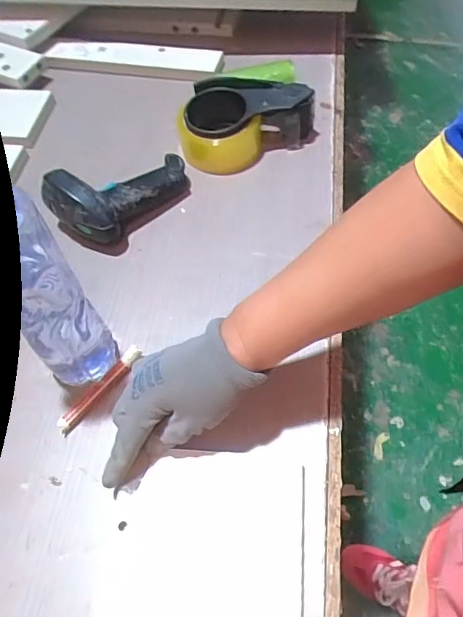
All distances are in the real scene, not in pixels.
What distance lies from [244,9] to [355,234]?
53.6 centimetres

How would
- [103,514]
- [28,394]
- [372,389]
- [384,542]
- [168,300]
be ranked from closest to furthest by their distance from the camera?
[103,514]
[28,394]
[168,300]
[384,542]
[372,389]

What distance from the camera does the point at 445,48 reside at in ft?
7.910

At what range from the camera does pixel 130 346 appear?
47.0cm

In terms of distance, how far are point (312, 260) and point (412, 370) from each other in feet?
3.534

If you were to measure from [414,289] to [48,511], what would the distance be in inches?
13.20

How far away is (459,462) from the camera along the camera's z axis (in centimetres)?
117.6

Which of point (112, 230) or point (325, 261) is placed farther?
point (112, 230)

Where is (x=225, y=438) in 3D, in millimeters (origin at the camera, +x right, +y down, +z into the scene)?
(-5, 112, 420)

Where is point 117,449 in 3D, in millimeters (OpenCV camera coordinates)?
(-87, 108, 373)

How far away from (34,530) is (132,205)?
1.097ft

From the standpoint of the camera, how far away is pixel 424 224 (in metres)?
0.300

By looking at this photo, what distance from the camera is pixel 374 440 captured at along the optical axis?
1219 millimetres

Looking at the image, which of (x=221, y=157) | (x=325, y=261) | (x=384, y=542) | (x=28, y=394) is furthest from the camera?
(x=384, y=542)

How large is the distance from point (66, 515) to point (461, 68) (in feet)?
8.545

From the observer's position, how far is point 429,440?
121.0 centimetres

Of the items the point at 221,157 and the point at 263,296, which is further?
the point at 221,157

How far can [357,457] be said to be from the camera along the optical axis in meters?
1.200

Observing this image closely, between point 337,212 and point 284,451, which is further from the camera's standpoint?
point 337,212

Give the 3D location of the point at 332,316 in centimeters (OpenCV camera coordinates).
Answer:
(6.9, 0.6, 33.4)

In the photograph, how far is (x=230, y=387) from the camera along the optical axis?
14.09 inches

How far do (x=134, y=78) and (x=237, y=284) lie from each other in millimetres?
401

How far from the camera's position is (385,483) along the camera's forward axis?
116.5cm
